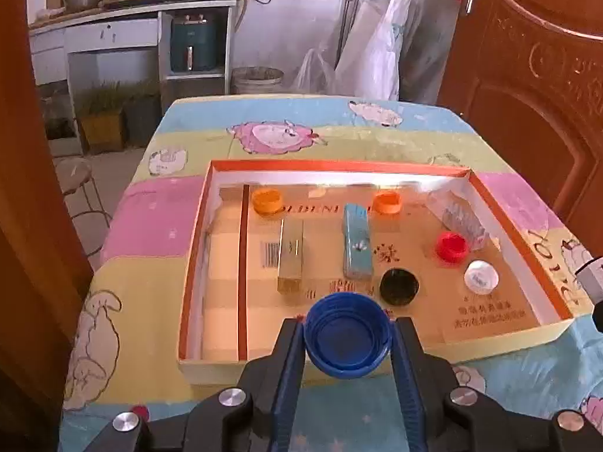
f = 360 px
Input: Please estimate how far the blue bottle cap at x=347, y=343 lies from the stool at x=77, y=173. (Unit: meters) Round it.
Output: 1.27 m
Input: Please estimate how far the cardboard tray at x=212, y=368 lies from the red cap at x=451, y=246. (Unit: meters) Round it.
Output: 0.24 m
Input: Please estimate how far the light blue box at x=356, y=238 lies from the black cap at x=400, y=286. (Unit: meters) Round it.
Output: 0.06 m
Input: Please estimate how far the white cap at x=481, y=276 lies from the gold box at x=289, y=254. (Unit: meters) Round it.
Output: 0.17 m
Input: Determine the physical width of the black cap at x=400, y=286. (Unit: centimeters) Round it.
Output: 3 cm
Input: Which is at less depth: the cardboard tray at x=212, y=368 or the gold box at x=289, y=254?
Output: the cardboard tray
